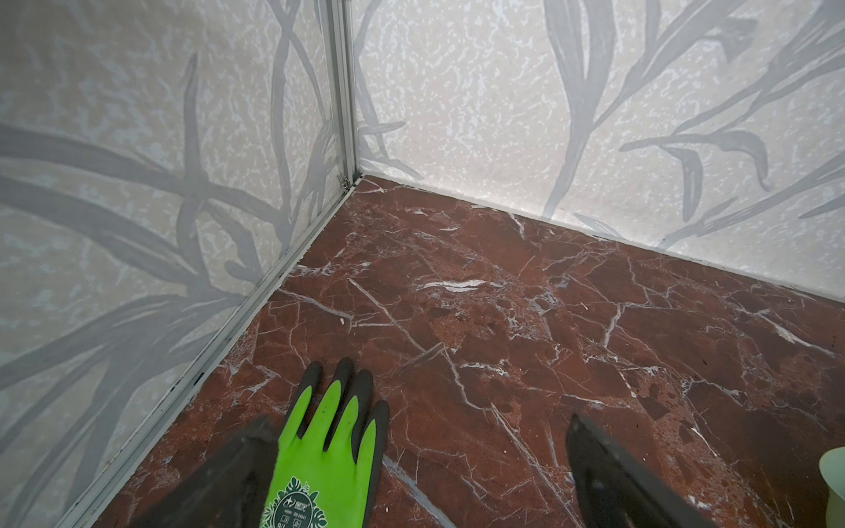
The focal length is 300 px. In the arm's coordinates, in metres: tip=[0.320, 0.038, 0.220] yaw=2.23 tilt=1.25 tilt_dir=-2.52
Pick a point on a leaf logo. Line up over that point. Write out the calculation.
Leaf logo: pixel (292, 502)
Where the gripper would land: (392, 522)
Error right in the image ≈ -0.079 m
Error up in the image ≈ 0.009 m
Image right, in the arm's axes = (cos(yaw), sin(yaw)) = (cos(2.23), sin(2.23)) = (-0.612, 0.790)
Image up, in the arm's axes = (-sin(yaw), cos(yaw)) = (-0.790, -0.612)
Move = error right × image right + error up × image up = -0.079 × (-0.612, 0.790) + 0.009 × (-0.790, -0.612) = (0.041, -0.068) m
New position = tip + move = (0.320, 0.038) + (0.041, -0.068) = (0.361, -0.030) m
Distance to move = √(0.041² + (-0.068)²) = 0.079 m
Lined up to begin with (within 0.02 m)? 0.079 ≥ 0.02, so no
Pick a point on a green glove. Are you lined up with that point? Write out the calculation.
Green glove: pixel (319, 456)
Where the gripper would land: (392, 522)
Error right in the image ≈ -0.065 m
Error up in the image ≈ 0.039 m
Image right, in the arm's axes = (cos(yaw), sin(yaw)) = (cos(2.23), sin(2.23)) = (-0.612, 0.790)
Image up, in the arm's axes = (-sin(yaw), cos(yaw)) = (-0.790, -0.612)
Move = error right × image right + error up × image up = -0.065 × (-0.612, 0.790) + 0.039 × (-0.790, -0.612) = (0.009, -0.075) m
New position = tip + move = (0.320, 0.038) + (0.009, -0.075) = (0.329, -0.037) m
Distance to move = √(0.009² + (-0.075)²) = 0.076 m
Lined up (within 0.02 m)? 0.076 ≥ 0.02, so no
